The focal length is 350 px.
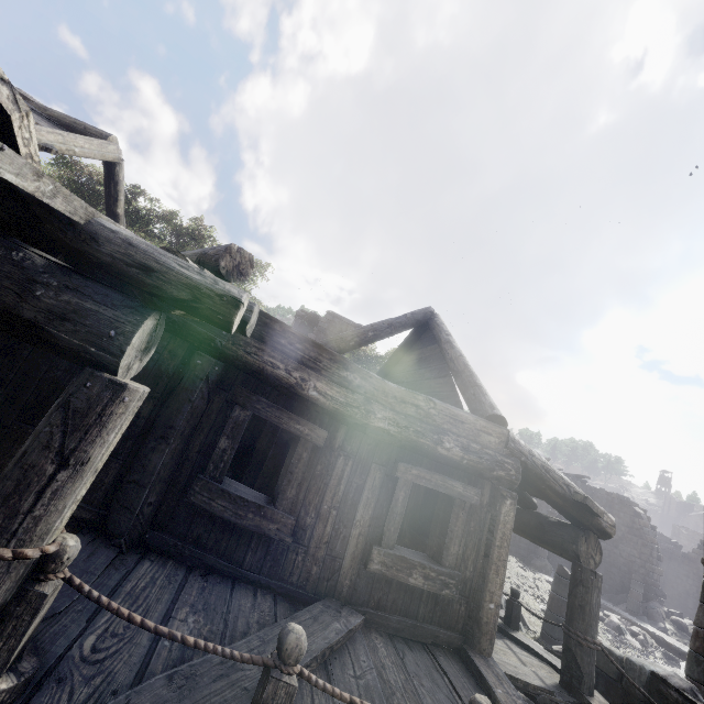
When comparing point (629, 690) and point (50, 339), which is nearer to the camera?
point (50, 339)

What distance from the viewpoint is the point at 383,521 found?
15.5 ft

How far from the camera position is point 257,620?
11.7 feet

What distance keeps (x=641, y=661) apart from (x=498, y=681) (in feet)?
13.7

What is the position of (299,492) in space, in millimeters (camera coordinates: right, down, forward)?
(-679, 1823, 4574)

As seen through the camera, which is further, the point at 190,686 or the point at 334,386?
the point at 334,386

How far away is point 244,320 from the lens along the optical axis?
3104mm

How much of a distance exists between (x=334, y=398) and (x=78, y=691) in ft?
10.8

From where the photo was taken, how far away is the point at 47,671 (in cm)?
218

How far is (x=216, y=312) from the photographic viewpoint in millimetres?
2322

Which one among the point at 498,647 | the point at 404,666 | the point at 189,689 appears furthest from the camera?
the point at 498,647

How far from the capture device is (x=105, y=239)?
2.20 meters

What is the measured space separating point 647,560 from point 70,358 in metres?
32.4

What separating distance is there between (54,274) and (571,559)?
7.69 metres

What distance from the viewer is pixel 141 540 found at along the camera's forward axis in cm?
392

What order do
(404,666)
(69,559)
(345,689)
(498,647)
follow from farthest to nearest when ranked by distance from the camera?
1. (498,647)
2. (404,666)
3. (345,689)
4. (69,559)

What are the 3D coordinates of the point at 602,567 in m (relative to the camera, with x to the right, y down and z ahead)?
(17.81, 15.30, 25.05)

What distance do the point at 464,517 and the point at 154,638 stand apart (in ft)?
12.6

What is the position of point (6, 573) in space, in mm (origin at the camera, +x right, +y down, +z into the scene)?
(-1855, 1189, 1888)

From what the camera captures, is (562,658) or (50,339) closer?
(50,339)

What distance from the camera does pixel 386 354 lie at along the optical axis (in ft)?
77.3

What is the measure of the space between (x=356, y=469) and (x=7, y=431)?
3.98m

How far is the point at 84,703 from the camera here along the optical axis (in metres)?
2.09
